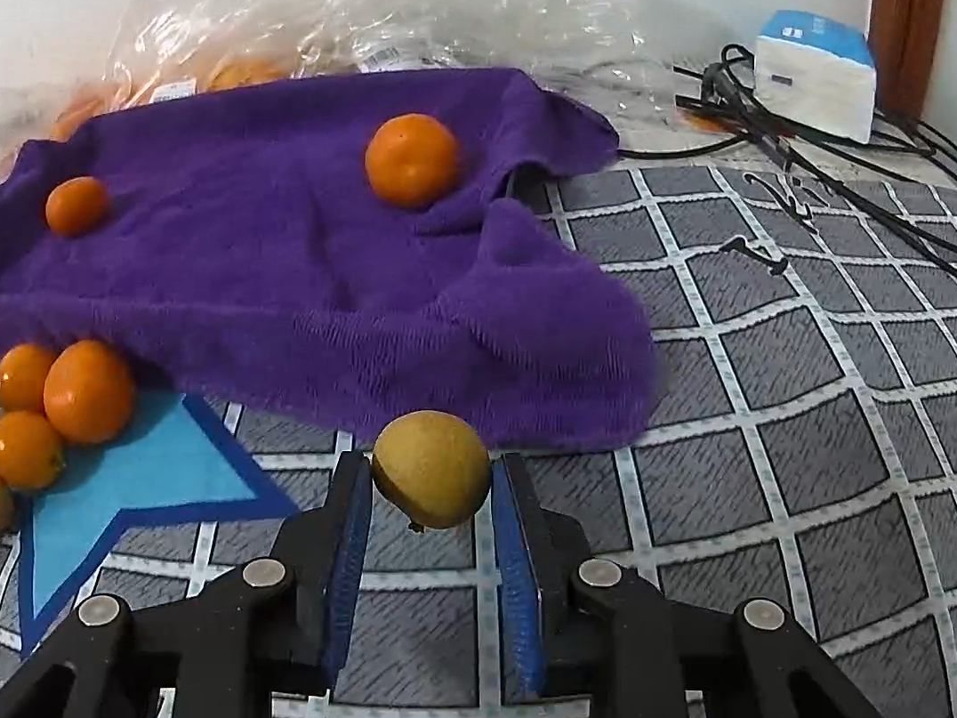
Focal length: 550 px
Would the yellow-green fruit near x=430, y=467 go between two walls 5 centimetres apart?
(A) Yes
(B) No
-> A
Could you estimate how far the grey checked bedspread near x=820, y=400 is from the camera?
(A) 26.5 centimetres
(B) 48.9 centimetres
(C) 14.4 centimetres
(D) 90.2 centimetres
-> C
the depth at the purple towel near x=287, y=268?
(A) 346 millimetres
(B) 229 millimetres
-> B
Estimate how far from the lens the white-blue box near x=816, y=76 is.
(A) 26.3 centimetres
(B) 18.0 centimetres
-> A
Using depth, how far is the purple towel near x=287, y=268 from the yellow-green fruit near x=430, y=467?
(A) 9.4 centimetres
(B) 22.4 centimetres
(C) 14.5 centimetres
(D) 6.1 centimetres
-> C
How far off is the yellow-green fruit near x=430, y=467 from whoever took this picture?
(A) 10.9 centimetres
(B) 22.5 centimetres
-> A
